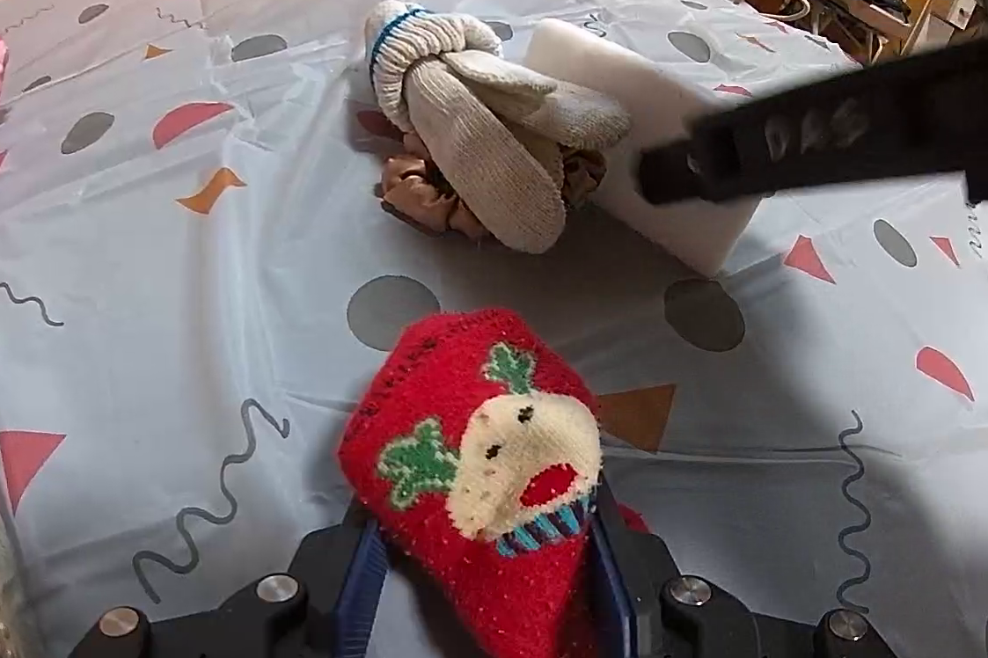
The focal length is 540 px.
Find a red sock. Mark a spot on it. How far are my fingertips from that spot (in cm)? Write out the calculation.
Where the fingertips would meet: pixel (479, 487), depth ≈ 13.1 cm
Red sock: pixel (472, 448), depth ≈ 9.8 cm
Ahead = object depth − fingertip depth = 9.8 − 13.1 = -3.3 cm
Right of the fingertips ≈ -0.1 cm
Down from the fingertips ≈ -1.6 cm
Distance = √(ahead² + right² + down²) = √((-3.3)² + (-0.1)² + (-1.6)²) = 3.7 cm
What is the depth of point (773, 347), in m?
0.17
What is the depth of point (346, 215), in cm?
17.8
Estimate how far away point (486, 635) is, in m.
0.09
